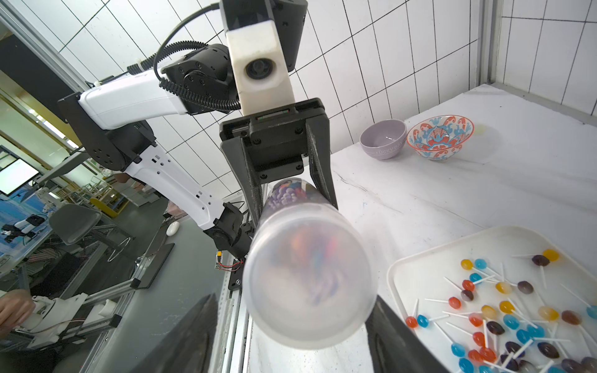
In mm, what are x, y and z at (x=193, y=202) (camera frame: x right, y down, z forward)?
(-203, 32, 441)

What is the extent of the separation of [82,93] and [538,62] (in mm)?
878

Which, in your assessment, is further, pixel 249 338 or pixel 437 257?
pixel 249 338

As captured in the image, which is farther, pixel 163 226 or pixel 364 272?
pixel 163 226

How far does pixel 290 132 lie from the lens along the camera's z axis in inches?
7.58

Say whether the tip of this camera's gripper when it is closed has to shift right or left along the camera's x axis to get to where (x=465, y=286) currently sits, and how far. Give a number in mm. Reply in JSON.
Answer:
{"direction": "right", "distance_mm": 253}

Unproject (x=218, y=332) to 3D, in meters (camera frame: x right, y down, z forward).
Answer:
(-0.157, 0.299, 0.458)

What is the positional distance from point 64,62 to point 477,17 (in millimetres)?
1087

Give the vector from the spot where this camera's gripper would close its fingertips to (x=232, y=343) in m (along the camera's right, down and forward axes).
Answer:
(-0.119, 0.249, 0.333)

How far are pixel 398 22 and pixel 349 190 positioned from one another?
41.8 cm

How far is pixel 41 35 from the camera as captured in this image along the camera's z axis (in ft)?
1.738

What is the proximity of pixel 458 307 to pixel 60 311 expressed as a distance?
1150 millimetres

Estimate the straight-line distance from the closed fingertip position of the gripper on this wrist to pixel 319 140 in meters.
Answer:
0.125

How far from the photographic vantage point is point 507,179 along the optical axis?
38.1 centimetres

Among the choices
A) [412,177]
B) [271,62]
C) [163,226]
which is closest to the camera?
[271,62]

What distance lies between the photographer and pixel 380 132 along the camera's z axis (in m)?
0.582

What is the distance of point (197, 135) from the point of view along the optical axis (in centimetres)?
70.0

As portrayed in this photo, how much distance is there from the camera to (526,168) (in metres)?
0.378

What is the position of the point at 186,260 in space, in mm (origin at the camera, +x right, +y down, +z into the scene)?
(-342, 228, 691)

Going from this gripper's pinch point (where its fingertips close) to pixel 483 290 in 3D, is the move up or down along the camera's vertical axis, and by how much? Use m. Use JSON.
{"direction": "down", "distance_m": 0.086}

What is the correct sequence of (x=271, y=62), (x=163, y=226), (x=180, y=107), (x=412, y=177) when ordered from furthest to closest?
1. (x=163, y=226)
2. (x=412, y=177)
3. (x=180, y=107)
4. (x=271, y=62)

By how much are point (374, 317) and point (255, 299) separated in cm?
4.9

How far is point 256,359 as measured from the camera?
0.384m

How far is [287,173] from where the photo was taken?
0.226 metres

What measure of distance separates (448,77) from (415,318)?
63.2 centimetres

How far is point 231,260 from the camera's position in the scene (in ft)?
1.877
